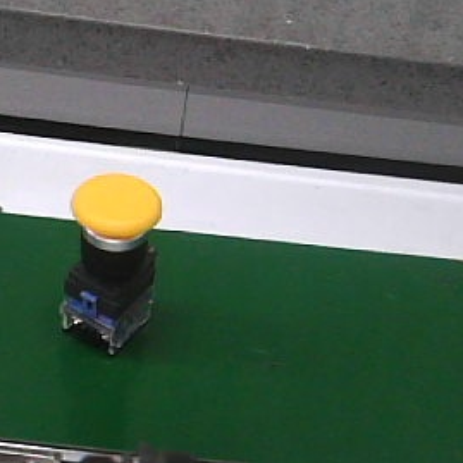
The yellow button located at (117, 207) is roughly 4 cm across.
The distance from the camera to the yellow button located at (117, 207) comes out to 33 cm.
